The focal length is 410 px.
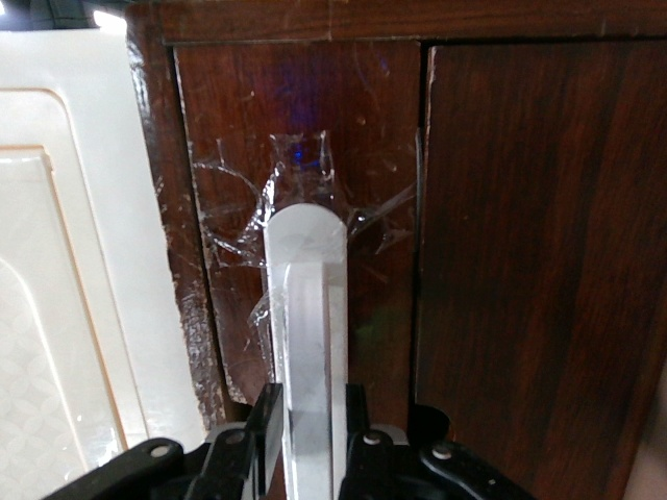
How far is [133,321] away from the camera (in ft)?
0.556

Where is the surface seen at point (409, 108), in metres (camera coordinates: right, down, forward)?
(0.024, -0.049, 0.134)

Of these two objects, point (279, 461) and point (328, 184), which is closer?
point (328, 184)

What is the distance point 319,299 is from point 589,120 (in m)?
0.110

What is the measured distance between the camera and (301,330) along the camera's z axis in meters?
0.138

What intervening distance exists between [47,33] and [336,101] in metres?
0.099

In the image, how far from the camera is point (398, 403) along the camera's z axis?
179 millimetres

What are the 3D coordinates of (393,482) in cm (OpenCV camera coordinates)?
(1.3, 5.1, 9.0)

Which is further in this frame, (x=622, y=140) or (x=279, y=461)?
(x=279, y=461)

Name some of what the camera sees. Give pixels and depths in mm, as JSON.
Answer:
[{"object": "white handle", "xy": [305, 311], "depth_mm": 137}]

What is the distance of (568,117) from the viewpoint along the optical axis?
135 mm

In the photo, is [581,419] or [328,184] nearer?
[328,184]

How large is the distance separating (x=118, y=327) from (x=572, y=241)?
0.187 meters

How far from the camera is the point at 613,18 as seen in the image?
5.00 inches

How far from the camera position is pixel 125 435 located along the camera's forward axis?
0.631ft

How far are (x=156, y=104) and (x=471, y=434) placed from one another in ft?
0.617

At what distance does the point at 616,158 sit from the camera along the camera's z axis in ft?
0.464

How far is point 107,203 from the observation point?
15.1 cm
